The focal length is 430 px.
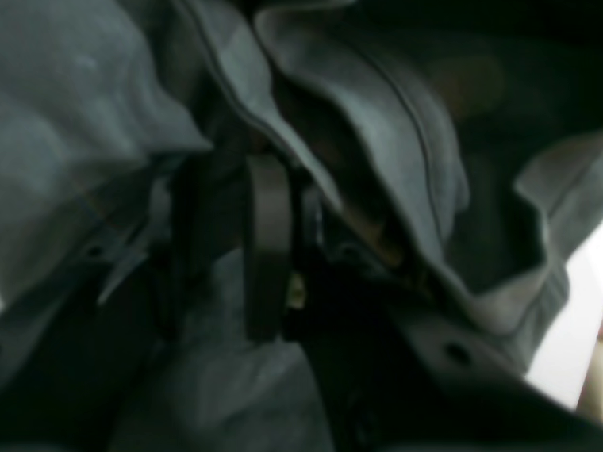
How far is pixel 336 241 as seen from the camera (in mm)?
90

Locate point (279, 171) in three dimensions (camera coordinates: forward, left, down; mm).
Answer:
(94, 5, -12)

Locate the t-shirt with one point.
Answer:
[29, 93]

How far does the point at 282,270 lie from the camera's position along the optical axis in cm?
8.9

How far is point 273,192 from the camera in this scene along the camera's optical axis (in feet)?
0.295

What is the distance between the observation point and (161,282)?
0.088 metres

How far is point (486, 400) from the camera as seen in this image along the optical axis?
58mm

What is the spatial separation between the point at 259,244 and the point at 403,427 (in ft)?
0.130

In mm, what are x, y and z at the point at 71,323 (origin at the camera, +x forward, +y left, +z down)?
(64, 36, 16)

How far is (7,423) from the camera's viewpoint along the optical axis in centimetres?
4.8

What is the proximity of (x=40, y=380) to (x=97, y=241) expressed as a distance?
1.30 inches

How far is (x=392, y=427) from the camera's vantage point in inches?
2.72

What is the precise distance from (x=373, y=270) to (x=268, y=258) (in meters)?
0.020

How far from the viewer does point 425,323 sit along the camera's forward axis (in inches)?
2.79

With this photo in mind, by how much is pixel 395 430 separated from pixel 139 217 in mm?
63
